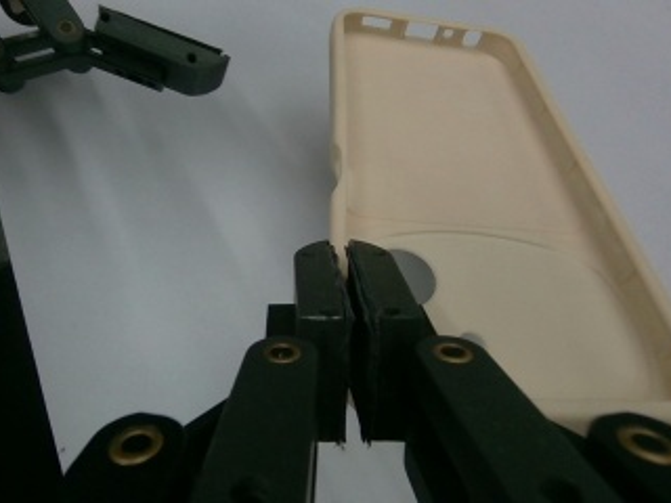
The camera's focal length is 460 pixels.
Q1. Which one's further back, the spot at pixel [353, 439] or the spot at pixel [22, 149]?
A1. the spot at pixel [22, 149]

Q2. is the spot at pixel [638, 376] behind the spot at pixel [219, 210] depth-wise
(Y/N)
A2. N

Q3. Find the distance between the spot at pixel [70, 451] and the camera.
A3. 0.14 meters

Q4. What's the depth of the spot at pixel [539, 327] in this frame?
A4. 0.13 meters

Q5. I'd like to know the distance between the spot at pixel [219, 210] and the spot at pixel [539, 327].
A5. 0.13 meters

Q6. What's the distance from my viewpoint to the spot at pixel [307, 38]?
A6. 0.27 meters

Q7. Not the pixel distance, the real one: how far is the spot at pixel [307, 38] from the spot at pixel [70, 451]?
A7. 0.24 meters

